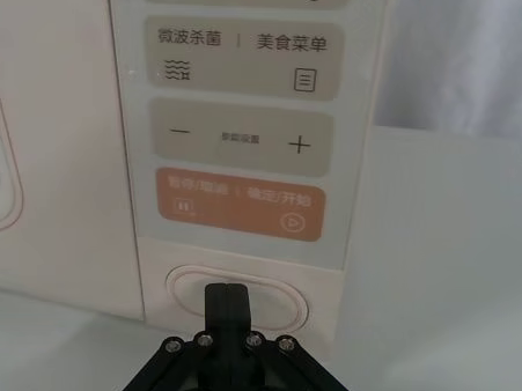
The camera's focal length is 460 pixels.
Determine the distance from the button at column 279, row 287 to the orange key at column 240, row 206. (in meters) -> approx 0.040 meters
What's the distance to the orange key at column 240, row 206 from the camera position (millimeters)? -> The orange key at column 240, row 206 sits about 160 millimeters away.
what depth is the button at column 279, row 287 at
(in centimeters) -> Roughly 17.4 centimeters from the viewpoint.
